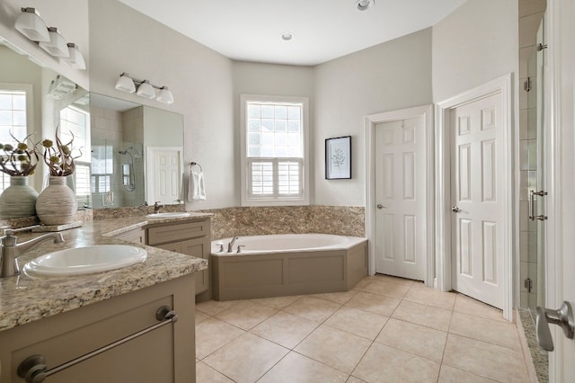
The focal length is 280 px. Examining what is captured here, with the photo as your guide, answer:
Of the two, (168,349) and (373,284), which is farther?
(373,284)

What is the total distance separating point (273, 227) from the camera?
3.83 m

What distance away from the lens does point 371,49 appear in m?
3.52

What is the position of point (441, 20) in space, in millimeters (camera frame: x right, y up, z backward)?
(1669, 1854, -2984)

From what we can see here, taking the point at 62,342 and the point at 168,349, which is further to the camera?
the point at 168,349

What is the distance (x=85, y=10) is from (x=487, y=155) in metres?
3.85

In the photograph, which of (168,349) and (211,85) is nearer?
(168,349)

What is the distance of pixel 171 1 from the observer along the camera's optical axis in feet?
8.67

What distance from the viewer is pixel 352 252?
125 inches

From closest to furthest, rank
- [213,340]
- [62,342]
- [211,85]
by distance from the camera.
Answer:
[62,342] → [213,340] → [211,85]

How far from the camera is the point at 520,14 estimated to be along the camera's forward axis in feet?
7.14

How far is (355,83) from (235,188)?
7.01ft

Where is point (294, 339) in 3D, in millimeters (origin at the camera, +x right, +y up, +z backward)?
(51, -1123, -2094)

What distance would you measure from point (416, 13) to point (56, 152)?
347 centimetres

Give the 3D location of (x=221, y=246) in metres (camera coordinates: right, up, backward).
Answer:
(-0.73, -0.61, -3.06)

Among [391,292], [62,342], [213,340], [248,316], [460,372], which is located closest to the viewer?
[62,342]

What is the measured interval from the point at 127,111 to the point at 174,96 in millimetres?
592

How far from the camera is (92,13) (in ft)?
8.05

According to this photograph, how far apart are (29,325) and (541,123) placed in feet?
9.38

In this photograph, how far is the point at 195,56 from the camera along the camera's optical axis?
3359 millimetres

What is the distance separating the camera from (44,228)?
1655 mm

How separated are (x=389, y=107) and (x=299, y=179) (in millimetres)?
1491

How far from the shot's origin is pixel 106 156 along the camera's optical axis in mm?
2592
